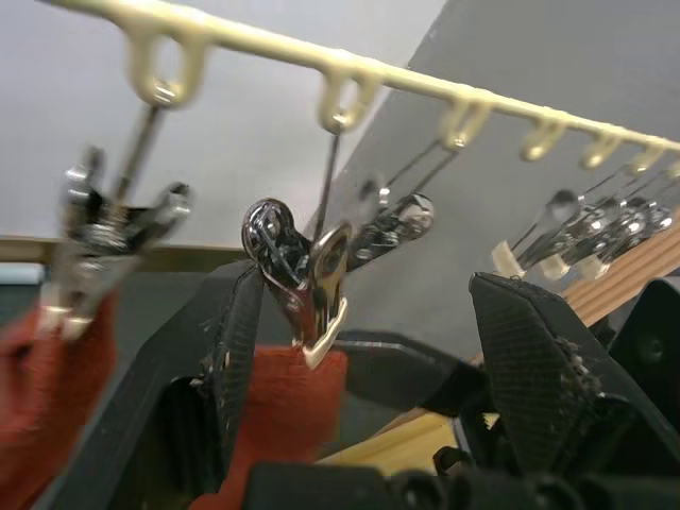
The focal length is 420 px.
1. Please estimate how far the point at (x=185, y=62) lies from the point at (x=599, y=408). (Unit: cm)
9.7 centimeters
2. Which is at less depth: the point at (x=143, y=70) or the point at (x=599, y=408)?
the point at (x=599, y=408)
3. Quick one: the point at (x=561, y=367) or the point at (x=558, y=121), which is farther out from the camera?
the point at (x=558, y=121)
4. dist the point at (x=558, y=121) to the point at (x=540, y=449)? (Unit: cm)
8.5 centimeters
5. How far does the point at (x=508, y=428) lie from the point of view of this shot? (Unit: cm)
8.6 centimeters
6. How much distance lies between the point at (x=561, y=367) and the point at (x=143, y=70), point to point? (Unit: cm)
9.7 centimeters
